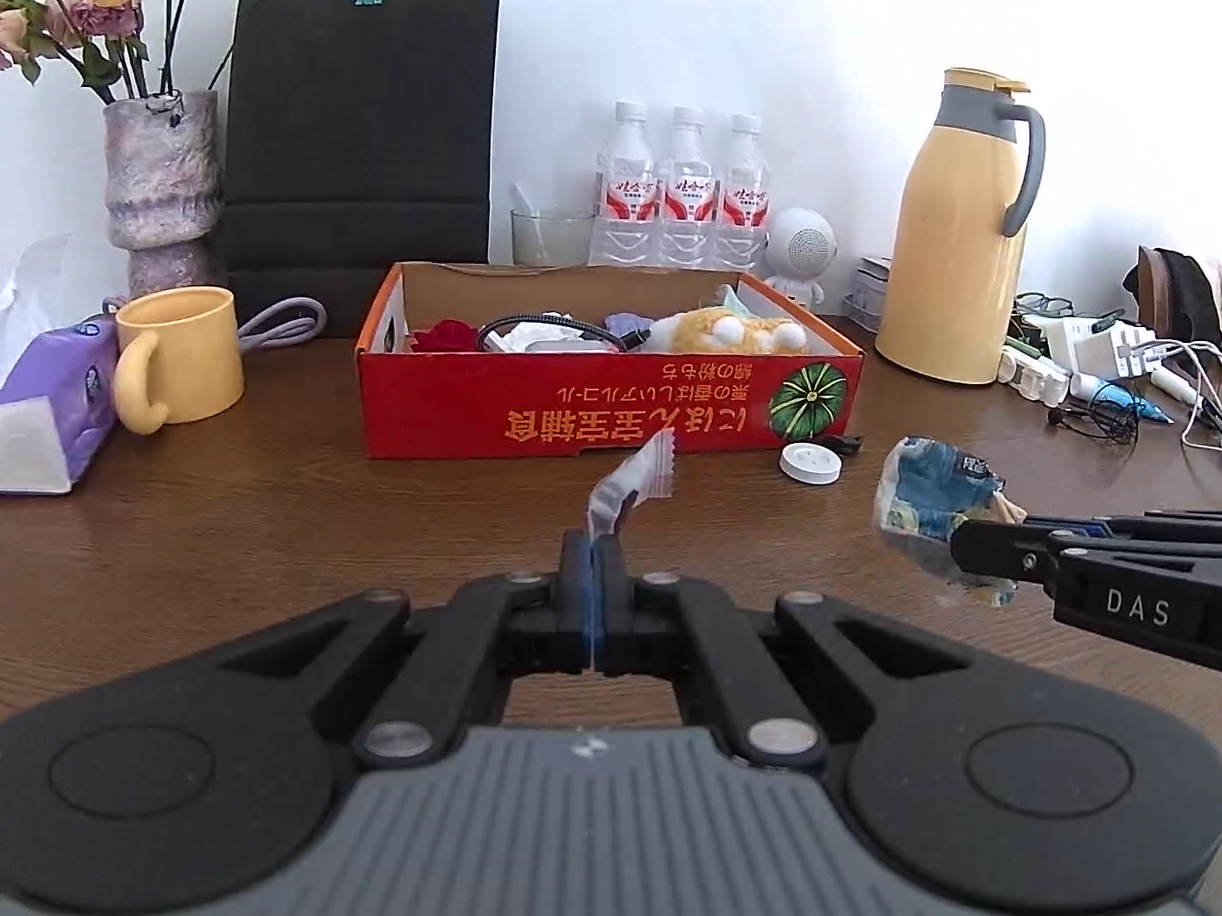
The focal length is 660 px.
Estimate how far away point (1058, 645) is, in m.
0.253
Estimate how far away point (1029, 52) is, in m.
0.675
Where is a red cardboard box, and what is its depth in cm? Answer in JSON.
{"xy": [432, 405], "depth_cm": 37.6}
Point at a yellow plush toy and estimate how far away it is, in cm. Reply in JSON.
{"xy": [706, 330], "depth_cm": 43.1}
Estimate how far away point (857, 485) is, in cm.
39.6
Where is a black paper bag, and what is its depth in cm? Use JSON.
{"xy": [359, 112], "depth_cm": 51.5}
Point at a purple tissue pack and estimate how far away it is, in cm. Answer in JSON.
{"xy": [32, 437], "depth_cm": 27.9}
